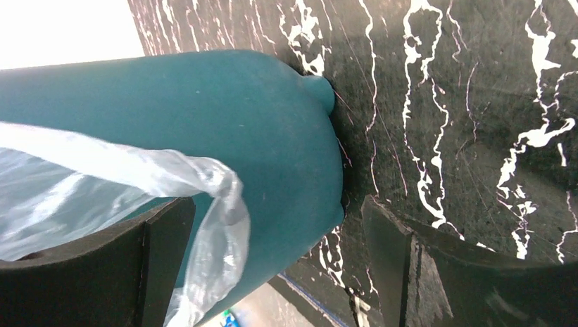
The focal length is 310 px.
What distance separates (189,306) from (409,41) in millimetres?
193

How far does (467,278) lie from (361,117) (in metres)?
0.18

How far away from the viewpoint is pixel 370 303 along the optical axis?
0.31 metres

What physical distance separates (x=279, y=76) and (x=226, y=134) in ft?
0.24

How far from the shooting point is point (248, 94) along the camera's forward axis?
8.03 inches

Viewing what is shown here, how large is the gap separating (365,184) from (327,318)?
0.776ft

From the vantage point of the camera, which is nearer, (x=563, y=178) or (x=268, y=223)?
(x=563, y=178)

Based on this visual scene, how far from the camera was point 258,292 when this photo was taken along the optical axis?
2.062ft

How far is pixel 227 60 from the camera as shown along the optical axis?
0.732 feet

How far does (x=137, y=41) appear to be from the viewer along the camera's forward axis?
0.75 m

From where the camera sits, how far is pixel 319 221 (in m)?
0.24

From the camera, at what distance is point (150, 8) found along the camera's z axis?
1.847 feet

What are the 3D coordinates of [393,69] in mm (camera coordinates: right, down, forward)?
(68, -61, 198)

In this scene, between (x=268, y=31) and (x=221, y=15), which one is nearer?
(x=268, y=31)

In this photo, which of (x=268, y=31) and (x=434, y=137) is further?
(x=268, y=31)

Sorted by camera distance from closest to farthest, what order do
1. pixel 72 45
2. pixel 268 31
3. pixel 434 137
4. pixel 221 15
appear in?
pixel 434 137 < pixel 268 31 < pixel 221 15 < pixel 72 45

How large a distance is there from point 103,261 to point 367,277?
0.886ft

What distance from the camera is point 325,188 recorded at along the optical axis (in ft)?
0.78

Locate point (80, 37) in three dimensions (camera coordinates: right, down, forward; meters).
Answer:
(-0.471, -0.285, 0.688)

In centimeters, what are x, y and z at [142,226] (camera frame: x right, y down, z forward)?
(-4.9, 2.1, 10.2)

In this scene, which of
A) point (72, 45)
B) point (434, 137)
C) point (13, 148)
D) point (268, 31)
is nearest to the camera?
point (13, 148)

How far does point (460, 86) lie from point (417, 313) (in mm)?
131

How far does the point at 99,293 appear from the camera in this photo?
76 millimetres
